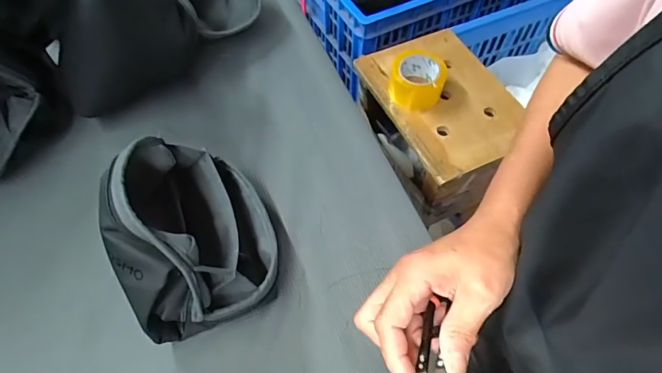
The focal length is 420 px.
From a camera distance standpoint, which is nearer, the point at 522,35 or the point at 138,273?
the point at 138,273

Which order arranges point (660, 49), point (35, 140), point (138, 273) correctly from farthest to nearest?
point (35, 140) > point (138, 273) > point (660, 49)

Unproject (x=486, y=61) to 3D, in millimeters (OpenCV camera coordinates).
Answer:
(450, -361, 1221)

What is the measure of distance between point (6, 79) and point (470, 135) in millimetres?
719

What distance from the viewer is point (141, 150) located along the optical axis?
1.164 feet

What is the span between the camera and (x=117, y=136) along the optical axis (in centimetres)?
50.6

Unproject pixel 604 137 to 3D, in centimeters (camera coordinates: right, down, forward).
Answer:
(13.3, -2.4, 20.6)

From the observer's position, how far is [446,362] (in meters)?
0.243

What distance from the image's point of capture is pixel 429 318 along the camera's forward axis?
0.940 ft

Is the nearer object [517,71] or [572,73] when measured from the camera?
[572,73]

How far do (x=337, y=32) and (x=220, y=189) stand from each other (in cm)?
106.1

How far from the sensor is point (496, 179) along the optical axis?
1.020 feet

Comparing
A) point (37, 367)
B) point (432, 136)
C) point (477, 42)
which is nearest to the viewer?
point (37, 367)

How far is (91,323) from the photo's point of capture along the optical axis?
41.4cm

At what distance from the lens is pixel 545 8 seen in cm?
113.9

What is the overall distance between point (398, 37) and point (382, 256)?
0.946 m

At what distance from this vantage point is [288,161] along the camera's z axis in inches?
19.92

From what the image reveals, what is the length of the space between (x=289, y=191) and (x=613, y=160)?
1.092ft

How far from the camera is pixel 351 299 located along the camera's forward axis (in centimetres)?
41.1

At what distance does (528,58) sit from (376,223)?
1056 millimetres

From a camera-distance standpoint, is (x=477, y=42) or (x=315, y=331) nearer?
(x=315, y=331)

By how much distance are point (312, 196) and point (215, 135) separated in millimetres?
149

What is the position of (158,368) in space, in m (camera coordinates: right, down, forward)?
(-0.155, 0.163, 0.380)
